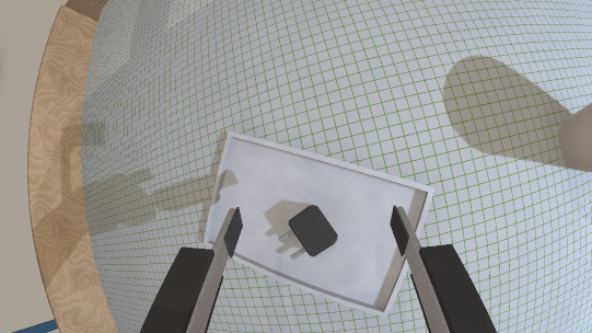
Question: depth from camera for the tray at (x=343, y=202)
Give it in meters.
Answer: Around 0.211 meters.

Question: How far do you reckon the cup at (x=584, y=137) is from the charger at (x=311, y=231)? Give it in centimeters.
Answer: I'd say 25.5 centimeters.

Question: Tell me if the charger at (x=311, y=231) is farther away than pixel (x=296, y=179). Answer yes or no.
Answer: no

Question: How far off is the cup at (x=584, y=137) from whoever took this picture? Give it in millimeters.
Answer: I'd say 103 millimeters.

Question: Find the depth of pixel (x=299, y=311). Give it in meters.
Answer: Pixel (x=299, y=311) sits about 0.221 meters away.

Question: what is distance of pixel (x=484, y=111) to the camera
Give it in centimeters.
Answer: 17.6 centimeters from the camera.

